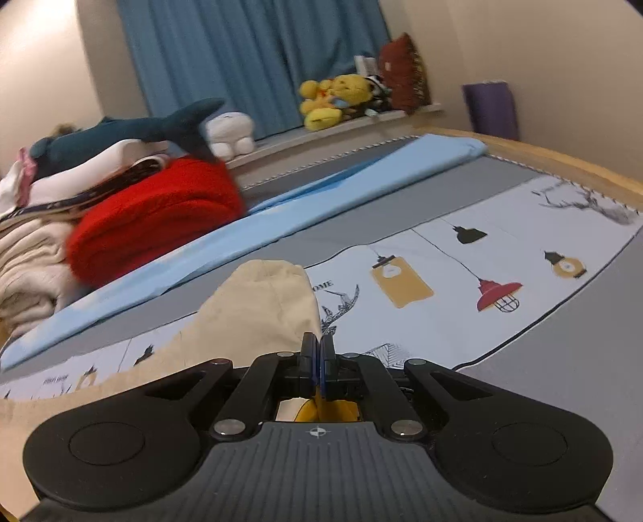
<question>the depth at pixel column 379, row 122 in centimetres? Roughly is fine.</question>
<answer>119 centimeters</answer>
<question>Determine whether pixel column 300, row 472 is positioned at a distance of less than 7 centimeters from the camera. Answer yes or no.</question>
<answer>yes</answer>
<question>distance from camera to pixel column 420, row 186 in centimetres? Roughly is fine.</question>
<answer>72 centimeters</answer>
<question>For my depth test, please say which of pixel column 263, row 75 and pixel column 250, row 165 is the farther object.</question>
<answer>pixel column 263, row 75</answer>
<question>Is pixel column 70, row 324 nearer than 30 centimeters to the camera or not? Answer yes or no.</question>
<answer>no</answer>
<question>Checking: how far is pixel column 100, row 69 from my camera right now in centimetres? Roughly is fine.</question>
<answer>90 centimeters</answer>
